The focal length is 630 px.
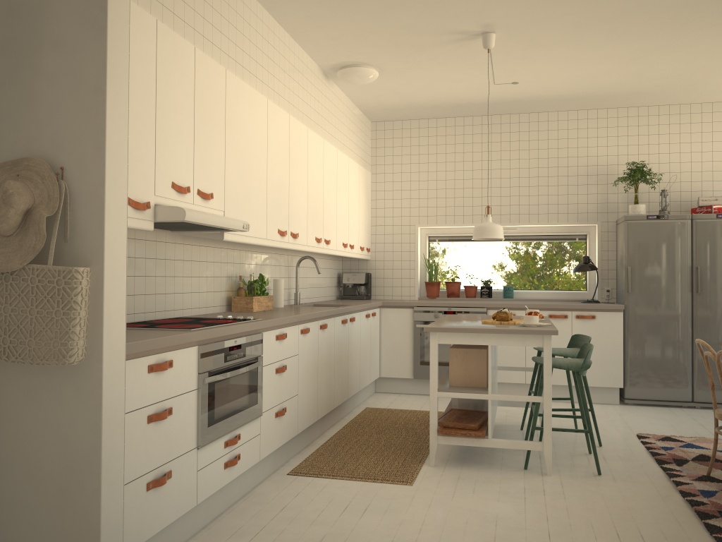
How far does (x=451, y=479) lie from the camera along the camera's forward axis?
11.9ft

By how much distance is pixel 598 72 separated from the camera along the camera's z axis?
5246 millimetres

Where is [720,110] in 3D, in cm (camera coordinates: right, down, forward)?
(351, -152, 609)

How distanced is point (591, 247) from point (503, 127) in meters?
1.56

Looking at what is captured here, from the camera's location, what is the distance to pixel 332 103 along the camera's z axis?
5510 millimetres

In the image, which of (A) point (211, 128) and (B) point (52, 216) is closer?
(B) point (52, 216)

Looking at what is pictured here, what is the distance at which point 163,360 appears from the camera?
8.09 ft

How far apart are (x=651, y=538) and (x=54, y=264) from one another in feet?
8.97

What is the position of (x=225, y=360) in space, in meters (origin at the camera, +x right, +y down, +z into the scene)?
(-0.64, 0.45, 2.96)

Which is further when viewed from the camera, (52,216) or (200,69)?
(200,69)

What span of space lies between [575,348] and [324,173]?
243 centimetres

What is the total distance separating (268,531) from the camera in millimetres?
2871

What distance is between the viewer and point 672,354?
18.6 ft

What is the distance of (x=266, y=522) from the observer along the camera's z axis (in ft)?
9.75

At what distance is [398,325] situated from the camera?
626cm

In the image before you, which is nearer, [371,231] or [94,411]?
[94,411]

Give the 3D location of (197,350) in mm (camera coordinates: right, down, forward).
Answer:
(-715, 366, 2726)

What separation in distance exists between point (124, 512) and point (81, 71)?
1527mm

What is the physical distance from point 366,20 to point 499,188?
9.47 ft

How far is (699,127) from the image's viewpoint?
613 centimetres

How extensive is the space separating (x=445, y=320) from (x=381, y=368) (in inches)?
78.9

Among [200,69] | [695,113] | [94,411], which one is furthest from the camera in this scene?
[695,113]

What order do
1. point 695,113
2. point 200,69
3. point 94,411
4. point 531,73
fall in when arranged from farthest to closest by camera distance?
point 695,113 > point 531,73 > point 200,69 > point 94,411
